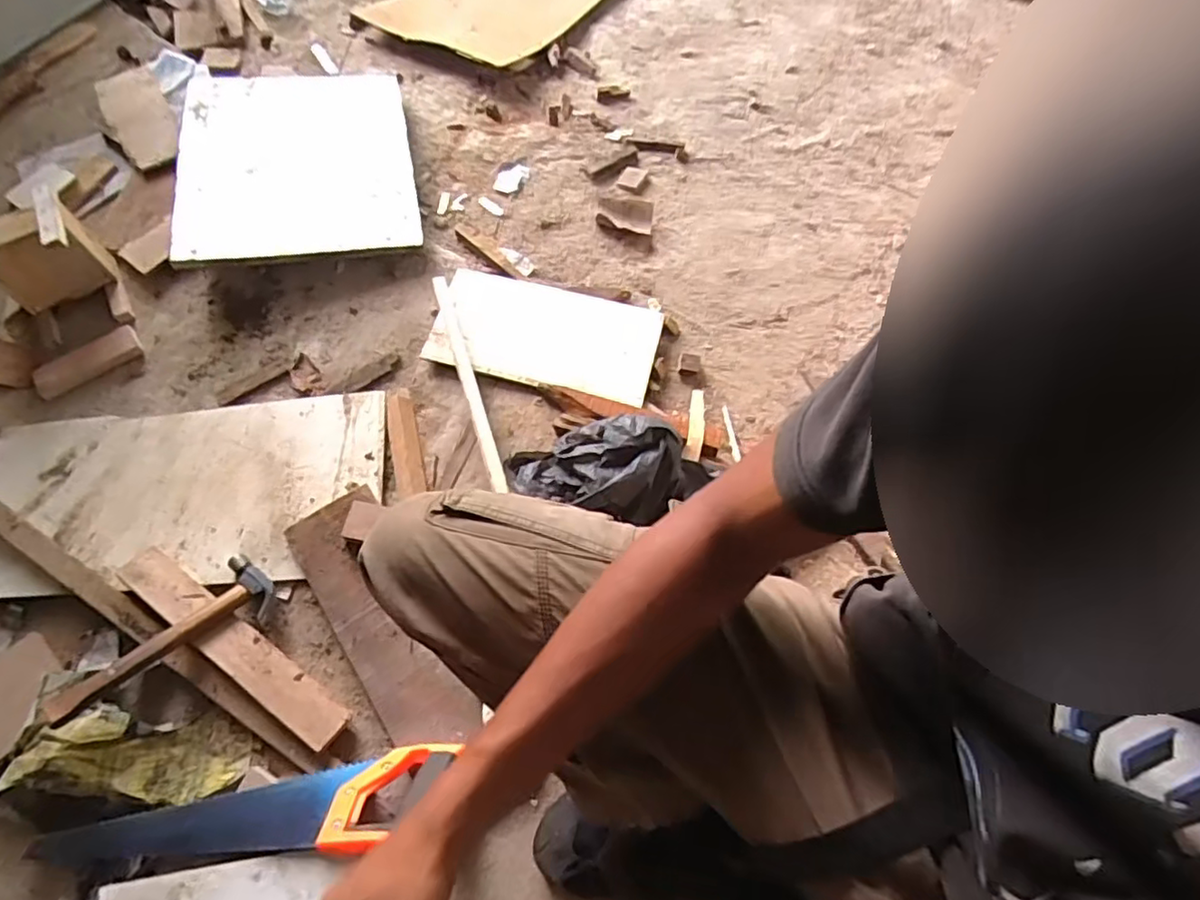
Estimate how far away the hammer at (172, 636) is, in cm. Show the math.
Edges: (53, 728), (261, 570)
Physical size across the line of sight ~ 29.9 cm
Size in the image = sqrt((261 - 53)**2 + (728 - 570)**2) = 261 px
Focal length ~ 630 px
Distance = focal length * physical size / size in the image = 630 * 29.9 / 261 = 72.2 cm
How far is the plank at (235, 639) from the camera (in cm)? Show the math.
Edges: (133, 559), (336, 738)
Physical size across the line of sight ~ 32.2 cm
Size in the image = sqrt((336 - 133)**2 + (738 - 559)**2) = 271 px
Distance = focal length * physical size / size in the image = 630 * 32.2 / 271 = 74.9 cm
